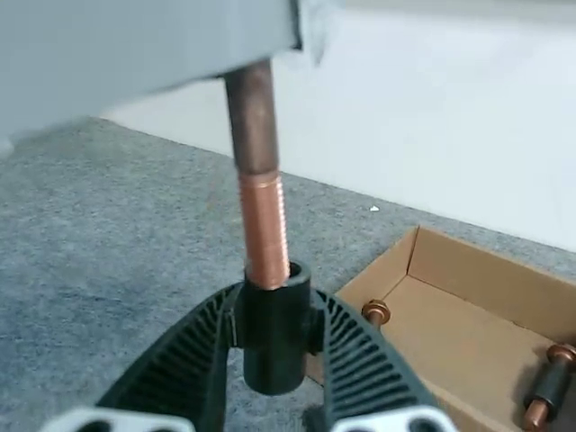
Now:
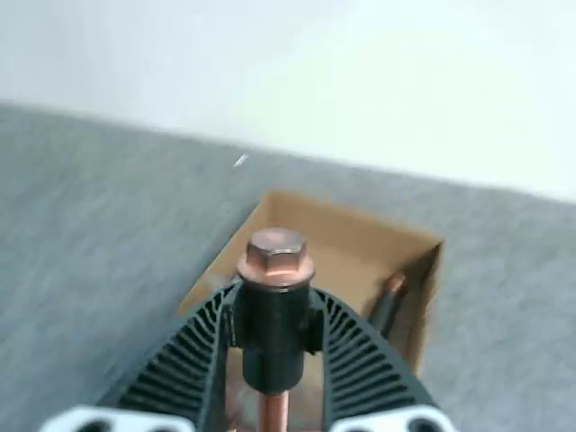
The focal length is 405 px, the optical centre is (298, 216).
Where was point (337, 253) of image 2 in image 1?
[484, 309]
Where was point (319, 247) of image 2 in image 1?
[462, 299]
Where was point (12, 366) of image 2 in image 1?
[138, 343]
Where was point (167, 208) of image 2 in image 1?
[300, 236]
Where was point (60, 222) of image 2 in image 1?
[203, 231]
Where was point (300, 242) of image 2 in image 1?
moved
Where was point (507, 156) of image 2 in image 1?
out of view
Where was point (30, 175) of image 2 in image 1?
[183, 192]
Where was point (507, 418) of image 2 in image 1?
out of view
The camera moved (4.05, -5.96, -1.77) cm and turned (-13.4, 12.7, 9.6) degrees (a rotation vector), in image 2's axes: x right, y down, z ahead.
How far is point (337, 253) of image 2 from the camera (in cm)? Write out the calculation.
Same point in image 1: (484, 309)
Lens distortion: small
Corrected for the turn = (484, 309) rotated by (13.4, -12.7, -9.6) degrees = (386, 187)
Parallax in y = 187 - 253 = -66 px
Pixels from centre = 187 - 216 = -29 px
Depth = (focal length * move down - pixels from centre * move ahead) / parallax = (405 * (-5.96) - (-29) * (-1.77)) / (-66) = (-2413.8 - 51.33) / (-66) = -2465.13 / (-66) = 37.4 cm
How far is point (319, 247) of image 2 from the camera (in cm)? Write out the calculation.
Same point in image 1: (462, 299)
Lens distortion: small
Corrected for the turn = (462, 299) rotated by (13.4, -12.7, -9.6) degrees = (366, 182)
Parallax in y = 182 - 247 = -65 px
Pixels from centre = 182 - 216 = -34 px
Depth = (focal length * move down - pixels from centre * move ahead) / parallax = (405 * (-5.96) - (-34) * (-1.77)) / (-65) = (-2413.8 - 60.18) / (-65) = -2473.98 / (-65) = 38.1 cm
